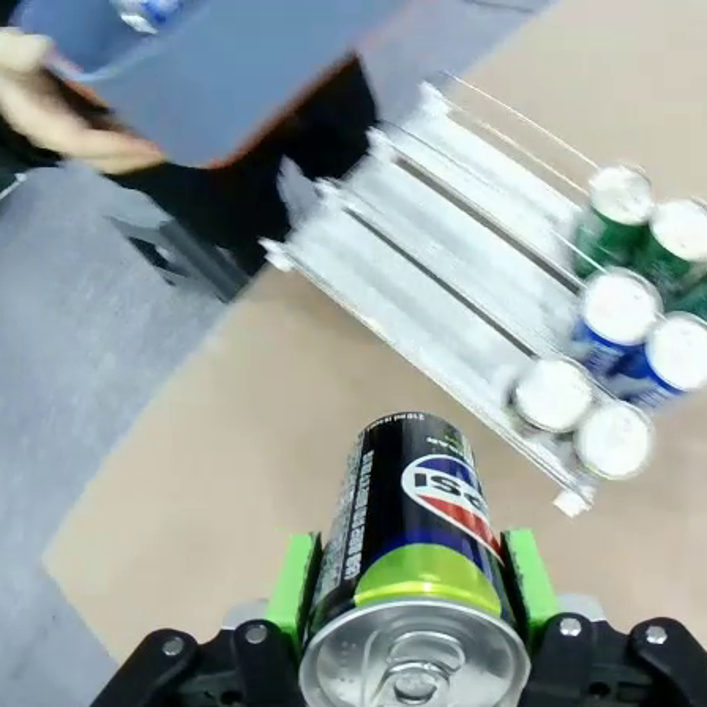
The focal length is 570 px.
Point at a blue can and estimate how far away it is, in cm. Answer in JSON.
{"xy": [620, 303], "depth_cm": 35.9}
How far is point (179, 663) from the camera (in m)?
0.09
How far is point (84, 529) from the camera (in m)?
0.53
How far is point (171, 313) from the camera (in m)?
1.54
